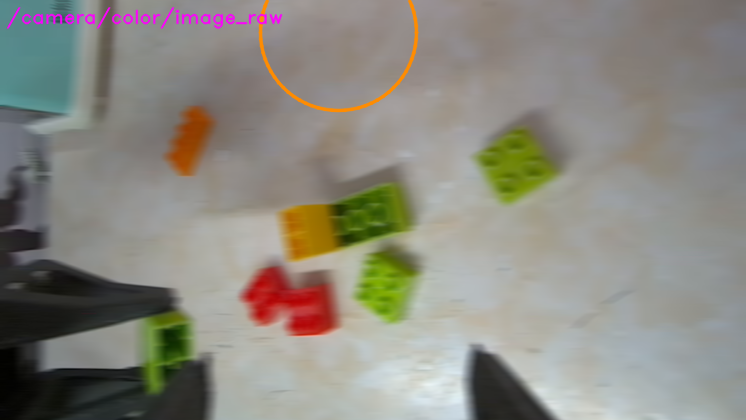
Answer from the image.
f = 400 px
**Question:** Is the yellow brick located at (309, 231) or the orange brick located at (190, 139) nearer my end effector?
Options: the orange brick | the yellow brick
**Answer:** the yellow brick

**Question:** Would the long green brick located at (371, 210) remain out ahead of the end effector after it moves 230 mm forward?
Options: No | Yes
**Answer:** No

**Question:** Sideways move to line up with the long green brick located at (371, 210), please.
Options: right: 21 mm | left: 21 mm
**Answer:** right: 21 mm

